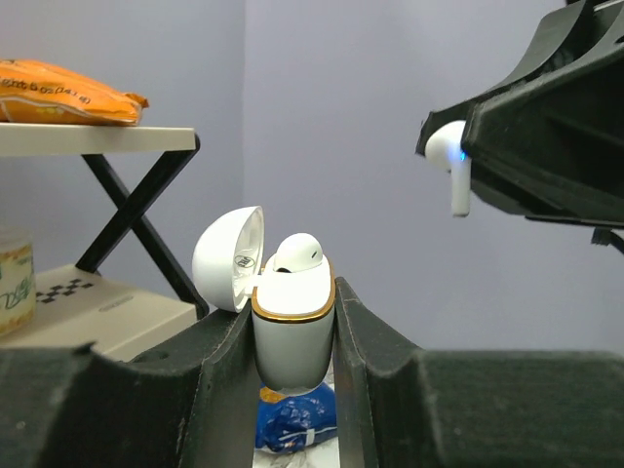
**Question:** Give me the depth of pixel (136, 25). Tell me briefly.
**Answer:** Depth: 624 mm.

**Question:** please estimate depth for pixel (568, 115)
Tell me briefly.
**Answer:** Maybe 132 mm.

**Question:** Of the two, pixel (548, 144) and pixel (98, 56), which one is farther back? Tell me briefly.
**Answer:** Pixel (98, 56), by depth.

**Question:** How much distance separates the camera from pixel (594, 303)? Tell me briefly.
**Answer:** 601 mm from the camera.

